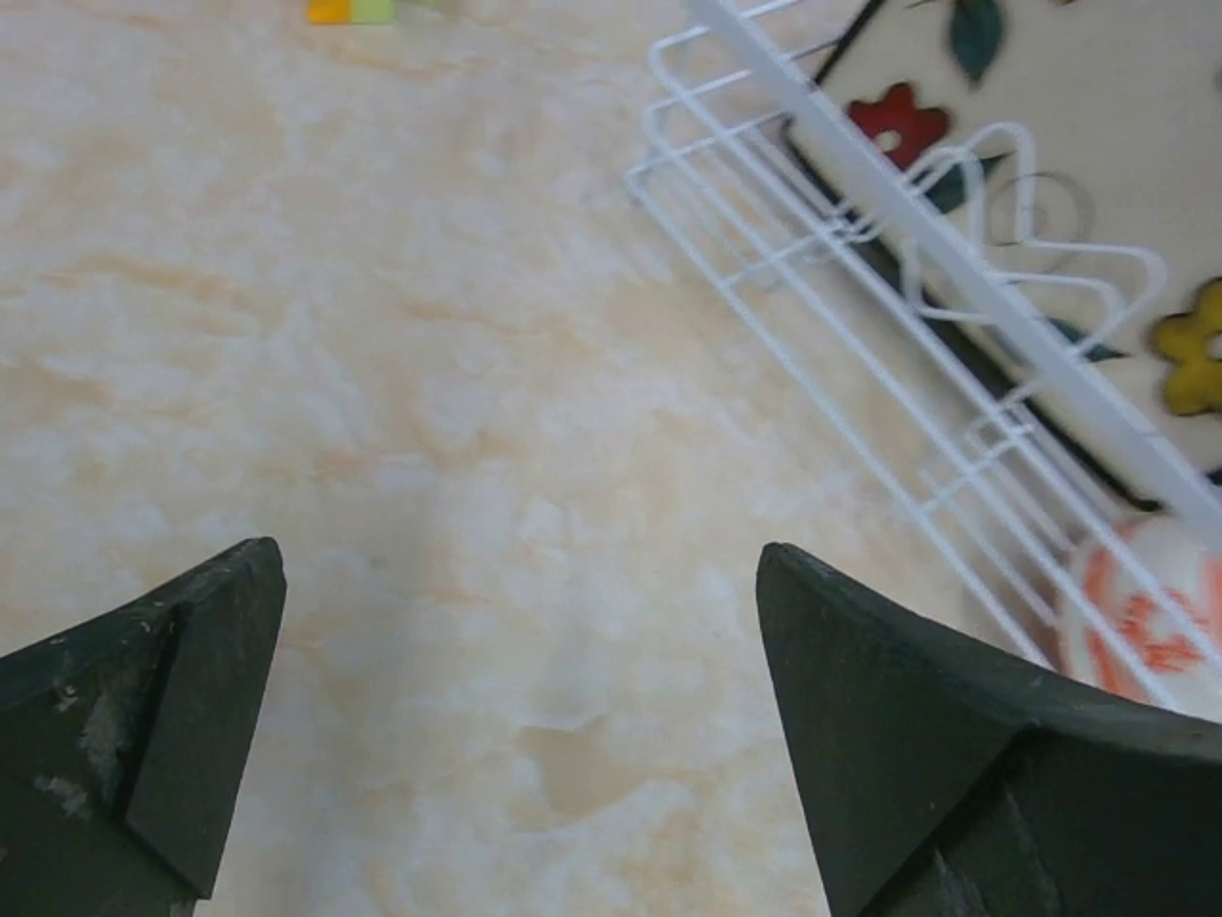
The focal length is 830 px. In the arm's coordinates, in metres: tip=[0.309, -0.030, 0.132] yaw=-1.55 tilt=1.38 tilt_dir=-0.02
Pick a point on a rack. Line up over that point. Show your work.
Rack: at (915, 384)
Going straight down, the gripper lands at: (432, 707)
Gap right in the picture ≈ 0.198 m
Gap up in the picture ≈ 0.141 m
Picture right, in the arm's axes = (cos(yaw), sin(yaw)) = (cos(-1.55), sin(-1.55)) = (0.021, -1.000)
Picture up, in the arm's axes = (-sin(yaw), cos(yaw)) = (1.000, 0.021)
Move = gap right · picture right + gap up · picture up = 0.198 · (0.021, -1.000) + 0.141 · (1.000, 0.021) = (0.145, -0.195) m
Goal = tip + move = (0.309, -0.030) + (0.145, -0.195) = (0.454, -0.225) m
Length of the move = √(0.145² + (-0.195)²) = 0.243 m
Already lined up (within 0.02 m)? 0.243 ≥ 0.02, so no
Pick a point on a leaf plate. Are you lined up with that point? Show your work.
Leaf plate: at (1142, 211)
Going straight down, the gripper lands at: (432, 707)
Gap right in the picture ≈ 0.225 m
Gap up in the picture ≈ 0.154 m
Picture right, in the arm's axes = (cos(yaw), sin(yaw)) = (cos(-1.55), sin(-1.55)) = (0.021, -1.000)
Picture up, in the arm's axes = (-sin(yaw), cos(yaw)) = (1.000, 0.021)
Move = gap right · picture right + gap up · picture up = 0.225 · (0.021, -1.000) + 0.154 · (1.000, 0.021) = (0.159, -0.222) m
Goal = tip + move = (0.309, -0.030) + (0.159, -0.222) = (0.468, -0.252) m
Length of the move = √(0.159² + (-0.222)²) = 0.273 m
Lined up (within 0.02 m)? 0.273 ≥ 0.02, so no
